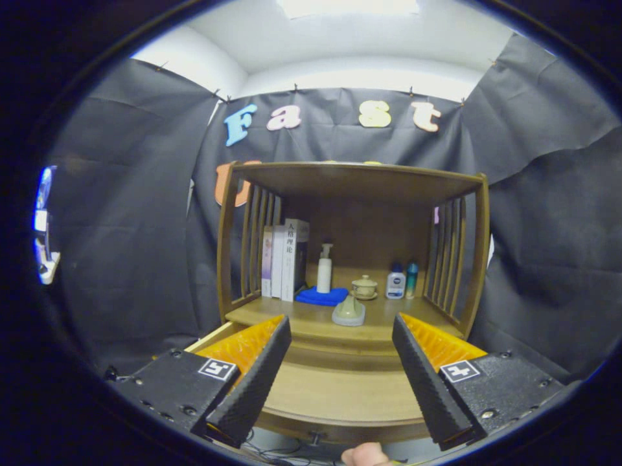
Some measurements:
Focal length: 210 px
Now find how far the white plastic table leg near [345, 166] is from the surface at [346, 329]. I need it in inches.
The camera can't see the white plastic table leg from here.

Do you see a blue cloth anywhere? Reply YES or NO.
YES

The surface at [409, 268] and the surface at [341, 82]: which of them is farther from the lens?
The surface at [341, 82] is the farther one.

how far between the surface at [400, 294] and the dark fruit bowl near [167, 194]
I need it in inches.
I don't see a dark fruit bowl.

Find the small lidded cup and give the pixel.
[365, 287]

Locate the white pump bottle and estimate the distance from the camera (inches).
[324, 268], 26.7 inches

